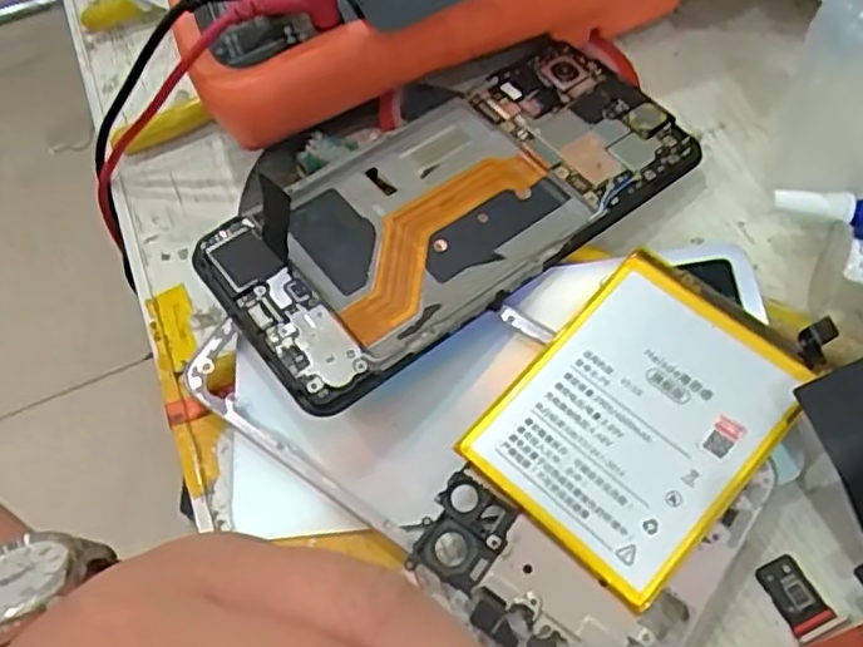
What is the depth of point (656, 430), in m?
0.198
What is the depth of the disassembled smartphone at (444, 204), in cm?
23.7
